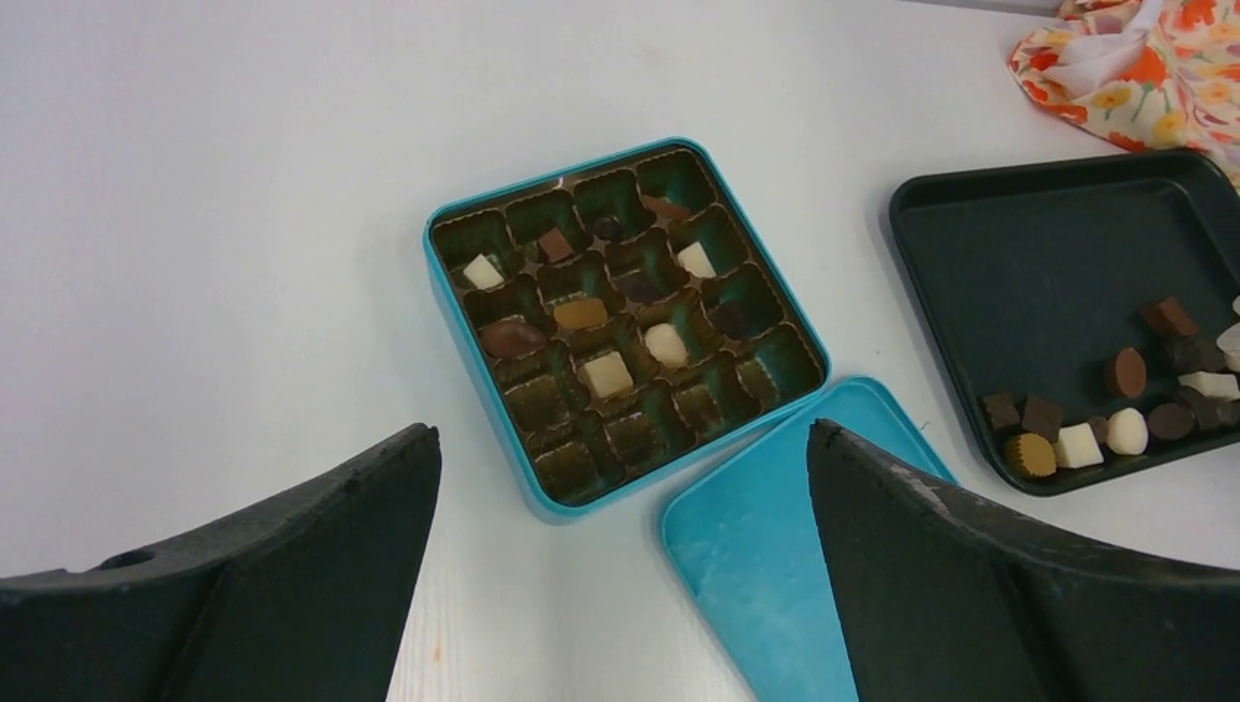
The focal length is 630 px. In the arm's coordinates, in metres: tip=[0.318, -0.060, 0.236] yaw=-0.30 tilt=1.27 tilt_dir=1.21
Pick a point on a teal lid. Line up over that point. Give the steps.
Teal lid: at (742, 547)
Going straight down, the gripper lands at: (556, 535)
Gap right in the picture ≈ 0.108 m
Gap up in the picture ≈ -0.005 m
Picture right, in the arm's axes = (cos(yaw), sin(yaw)) = (cos(-0.30), sin(-0.30)) = (0.955, -0.296)
Picture up, in the arm's axes = (-sin(yaw), cos(yaw)) = (0.296, 0.955)
Move = gap right × picture right + gap up × picture up = 0.108 × (0.955, -0.296) + (-0.005) × (0.296, 0.955) = (0.102, -0.037) m
New position = tip + move = (0.318, -0.060) + (0.102, -0.037) = (0.420, -0.097) m
Length of the move = √(0.102² + (-0.037)²) = 0.109 m
Lined up before moving (within 0.02 m)? 0.109 ≥ 0.02, so no
